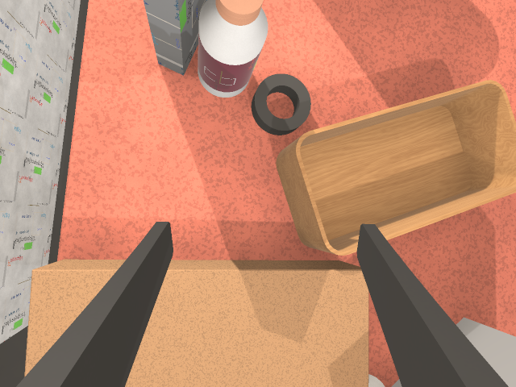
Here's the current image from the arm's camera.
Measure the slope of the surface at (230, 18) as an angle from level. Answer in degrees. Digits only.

88

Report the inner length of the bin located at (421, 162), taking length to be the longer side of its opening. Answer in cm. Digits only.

20.1

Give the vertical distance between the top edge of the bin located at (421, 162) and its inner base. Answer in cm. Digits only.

6.4

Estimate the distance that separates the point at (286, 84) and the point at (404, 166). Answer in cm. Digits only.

15.0

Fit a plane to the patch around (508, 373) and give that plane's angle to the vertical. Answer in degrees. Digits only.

0

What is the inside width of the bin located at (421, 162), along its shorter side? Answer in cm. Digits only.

9.7

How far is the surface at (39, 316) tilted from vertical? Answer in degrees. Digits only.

90

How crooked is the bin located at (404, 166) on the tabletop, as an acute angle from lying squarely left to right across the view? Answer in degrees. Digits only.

18

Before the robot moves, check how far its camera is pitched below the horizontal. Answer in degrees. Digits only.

79

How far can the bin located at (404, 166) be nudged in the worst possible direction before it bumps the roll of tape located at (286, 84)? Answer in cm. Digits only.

1.3

